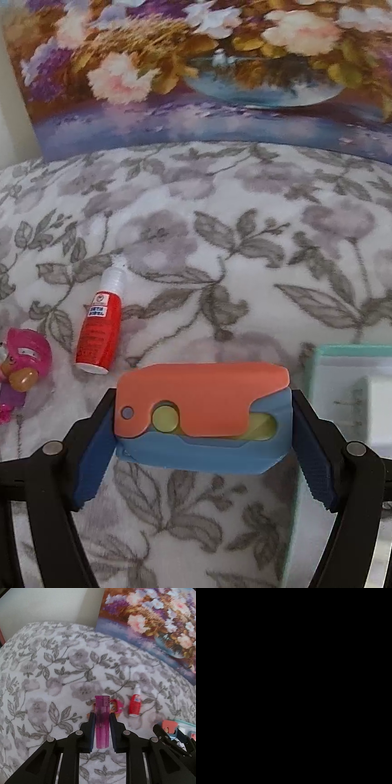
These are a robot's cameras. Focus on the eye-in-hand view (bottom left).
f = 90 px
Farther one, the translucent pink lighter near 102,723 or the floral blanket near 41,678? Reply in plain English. Between the translucent pink lighter near 102,723 and the floral blanket near 41,678, the greater distance from the camera belongs to the floral blanket.
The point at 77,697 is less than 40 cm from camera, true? yes
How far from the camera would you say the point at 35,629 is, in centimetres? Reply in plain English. The point at 35,629 sits 32.8 cm from the camera.
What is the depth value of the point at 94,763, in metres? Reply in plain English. The distance from the camera to the point at 94,763 is 0.146 m.
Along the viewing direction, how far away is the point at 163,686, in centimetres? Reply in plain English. The distance between the lens and the point at 163,686 is 25.9 cm.
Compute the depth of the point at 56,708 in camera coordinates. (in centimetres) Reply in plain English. From the lens, the point at 56,708 is about 19.0 cm away.
